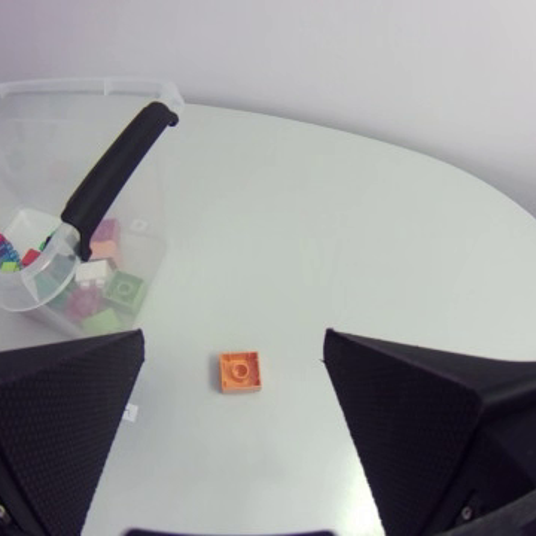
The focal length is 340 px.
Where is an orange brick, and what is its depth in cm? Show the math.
Position in the image: (240, 371)
Edges: (219, 372), (259, 372)
Size in pixels = 259 - 219 = 40 px
Real size ~ 3.4 cm
Depth = focal length * real size / size in pixels = 340 * 3.4 / 40 = 28.9 cm
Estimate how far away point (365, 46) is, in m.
0.39
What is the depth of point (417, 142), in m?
0.48
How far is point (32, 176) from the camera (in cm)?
33.8
